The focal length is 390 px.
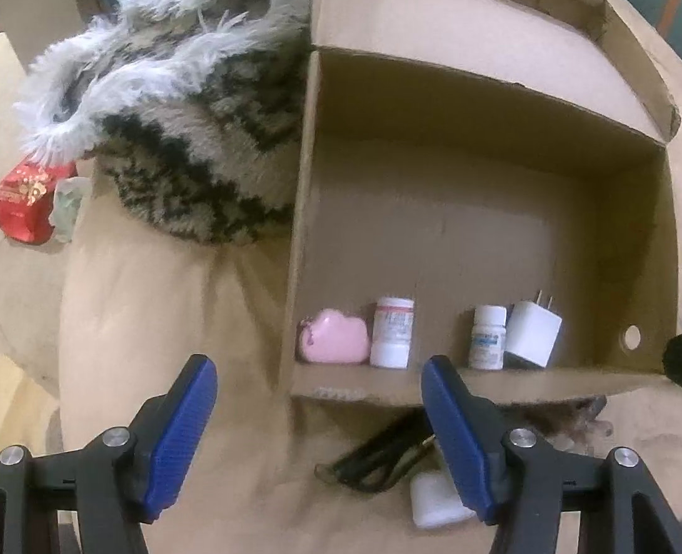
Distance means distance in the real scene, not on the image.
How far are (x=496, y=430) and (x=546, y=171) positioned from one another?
0.998 ft

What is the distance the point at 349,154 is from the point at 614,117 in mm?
209

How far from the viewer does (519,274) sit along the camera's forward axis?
297 millimetres

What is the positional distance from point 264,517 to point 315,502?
1.41 inches

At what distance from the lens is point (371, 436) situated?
250mm

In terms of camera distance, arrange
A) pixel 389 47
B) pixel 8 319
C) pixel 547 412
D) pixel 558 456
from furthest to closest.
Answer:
1. pixel 8 319
2. pixel 547 412
3. pixel 389 47
4. pixel 558 456

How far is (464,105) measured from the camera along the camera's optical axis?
0.229m

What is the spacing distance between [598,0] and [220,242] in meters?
0.446

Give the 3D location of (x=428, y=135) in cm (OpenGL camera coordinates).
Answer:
(6.9, 10.9, -28.1)

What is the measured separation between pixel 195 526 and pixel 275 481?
0.219ft

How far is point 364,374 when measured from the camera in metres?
0.229

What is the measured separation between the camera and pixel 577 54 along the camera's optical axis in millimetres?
244

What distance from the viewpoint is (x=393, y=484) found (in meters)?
0.236

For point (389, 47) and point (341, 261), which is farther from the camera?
point (341, 261)

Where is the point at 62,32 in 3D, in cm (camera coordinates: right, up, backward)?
(-55.5, 48.7, -50.6)

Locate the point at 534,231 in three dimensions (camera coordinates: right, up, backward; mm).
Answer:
(168, 37, -303)

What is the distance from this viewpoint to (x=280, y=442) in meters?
0.241

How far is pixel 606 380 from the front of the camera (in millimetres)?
224

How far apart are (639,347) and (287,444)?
0.940 feet

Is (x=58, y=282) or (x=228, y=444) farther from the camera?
(x=58, y=282)

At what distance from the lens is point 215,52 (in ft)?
0.749

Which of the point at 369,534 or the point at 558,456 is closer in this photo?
the point at 558,456

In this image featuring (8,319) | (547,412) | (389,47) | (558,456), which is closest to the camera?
(558,456)
